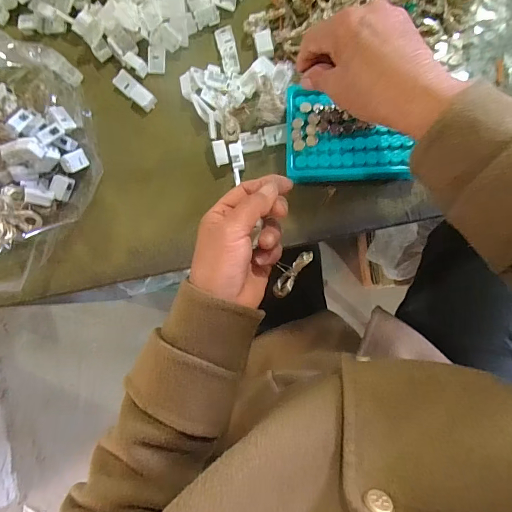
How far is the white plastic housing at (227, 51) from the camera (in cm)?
39.8
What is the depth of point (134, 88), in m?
0.40
